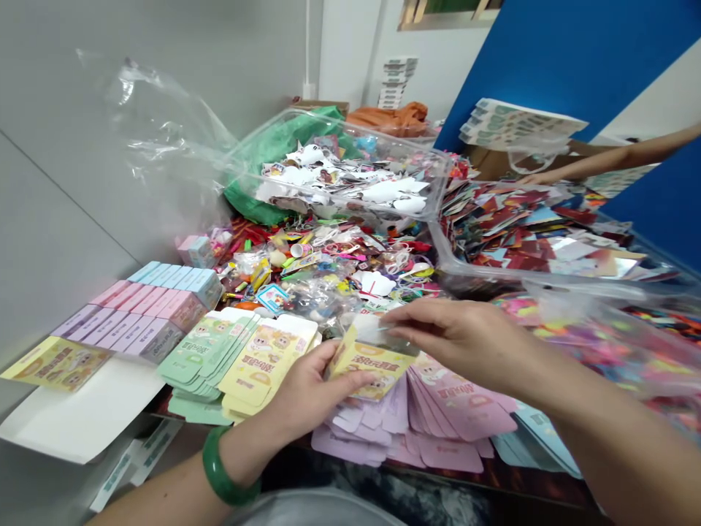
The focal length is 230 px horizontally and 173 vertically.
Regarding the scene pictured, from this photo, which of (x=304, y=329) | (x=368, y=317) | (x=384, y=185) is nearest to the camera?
(x=368, y=317)

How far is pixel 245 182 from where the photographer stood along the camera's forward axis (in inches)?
20.80

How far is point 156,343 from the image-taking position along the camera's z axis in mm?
251

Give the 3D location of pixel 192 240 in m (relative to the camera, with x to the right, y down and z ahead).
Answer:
(-0.345, -0.068, 0.440)

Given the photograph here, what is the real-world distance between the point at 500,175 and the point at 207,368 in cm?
123.6

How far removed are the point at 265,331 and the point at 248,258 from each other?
24.5cm

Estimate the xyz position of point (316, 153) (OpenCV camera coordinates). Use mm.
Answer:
(-90, -369, 591)

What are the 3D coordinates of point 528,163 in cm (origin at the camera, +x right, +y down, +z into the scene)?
(57.6, -44.3, 95.6)

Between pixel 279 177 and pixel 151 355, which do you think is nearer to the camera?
pixel 151 355

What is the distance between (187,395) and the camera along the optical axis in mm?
266

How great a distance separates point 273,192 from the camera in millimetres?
526

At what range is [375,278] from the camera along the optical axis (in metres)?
0.461

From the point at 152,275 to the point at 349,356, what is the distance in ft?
1.217

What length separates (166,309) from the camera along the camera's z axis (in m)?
0.285

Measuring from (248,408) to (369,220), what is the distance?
0.478 metres

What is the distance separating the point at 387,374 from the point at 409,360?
30mm

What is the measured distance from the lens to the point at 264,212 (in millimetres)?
593

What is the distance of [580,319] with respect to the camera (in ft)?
1.142

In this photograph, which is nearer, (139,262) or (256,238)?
(139,262)

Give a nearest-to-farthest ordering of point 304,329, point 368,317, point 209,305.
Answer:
point 368,317
point 304,329
point 209,305

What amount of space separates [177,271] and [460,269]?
0.489m

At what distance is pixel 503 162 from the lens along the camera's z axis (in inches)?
39.63

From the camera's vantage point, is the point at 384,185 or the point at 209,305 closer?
the point at 209,305
